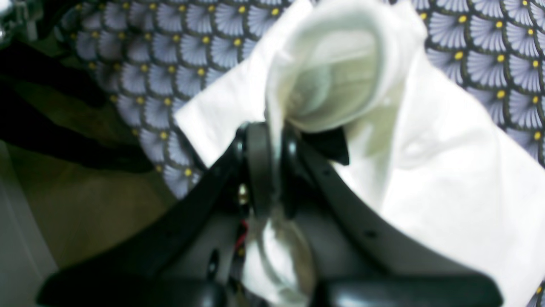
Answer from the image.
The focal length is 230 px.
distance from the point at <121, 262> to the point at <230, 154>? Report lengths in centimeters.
5.4 cm.
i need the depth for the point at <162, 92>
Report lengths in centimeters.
19.8 cm.
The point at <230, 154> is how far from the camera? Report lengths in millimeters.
96 mm.
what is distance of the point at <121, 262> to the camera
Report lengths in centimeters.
4.9 cm.
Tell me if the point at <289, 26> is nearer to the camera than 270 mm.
Yes.
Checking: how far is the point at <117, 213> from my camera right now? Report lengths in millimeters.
1020 mm.
